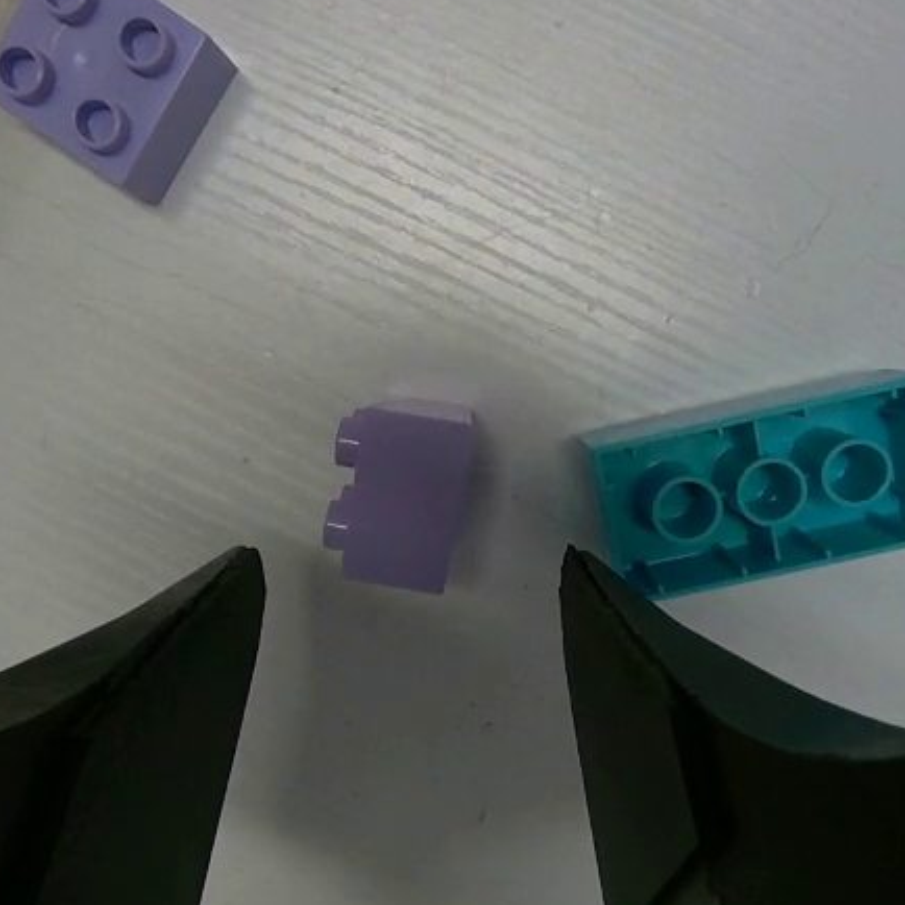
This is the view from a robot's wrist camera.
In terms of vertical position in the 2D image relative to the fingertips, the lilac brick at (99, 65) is further up.
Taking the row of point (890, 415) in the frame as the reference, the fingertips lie below it.
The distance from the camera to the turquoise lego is 152 millimetres.
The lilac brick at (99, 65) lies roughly 106 millimetres from the fingertips.
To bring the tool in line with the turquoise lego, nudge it right.
